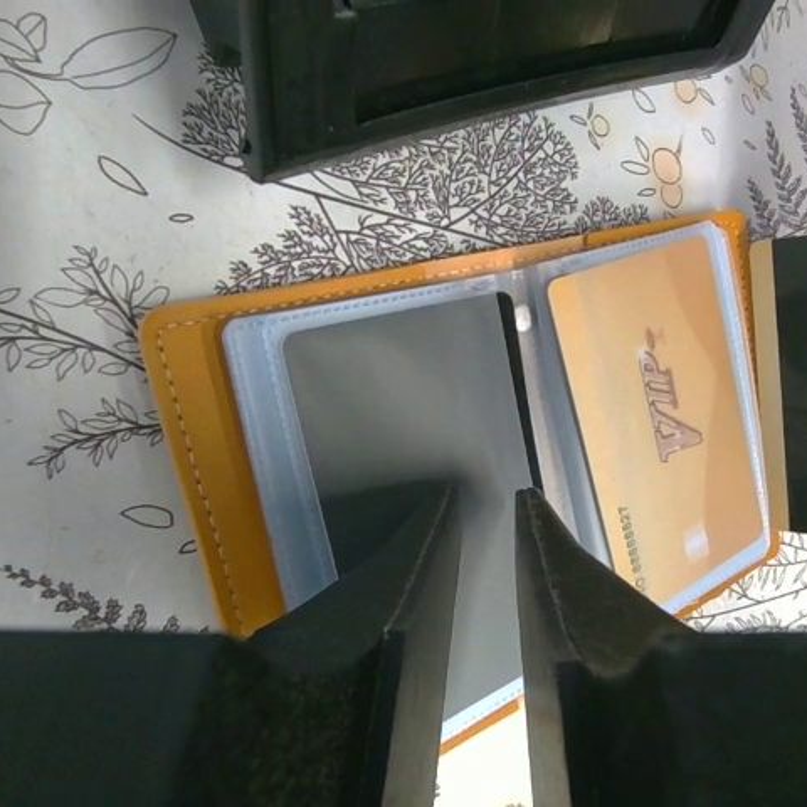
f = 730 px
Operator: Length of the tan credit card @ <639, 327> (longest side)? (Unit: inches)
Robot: Maybe 3.3 inches.
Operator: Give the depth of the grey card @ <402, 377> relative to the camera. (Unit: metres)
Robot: About 0.146 metres.
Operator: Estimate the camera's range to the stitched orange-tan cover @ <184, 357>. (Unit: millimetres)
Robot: Roughly 126 millimetres from the viewpoint.
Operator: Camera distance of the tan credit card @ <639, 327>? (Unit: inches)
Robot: Somewhere near 6.9 inches.
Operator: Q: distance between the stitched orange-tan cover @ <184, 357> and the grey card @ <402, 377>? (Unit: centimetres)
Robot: Approximately 4.1 centimetres.
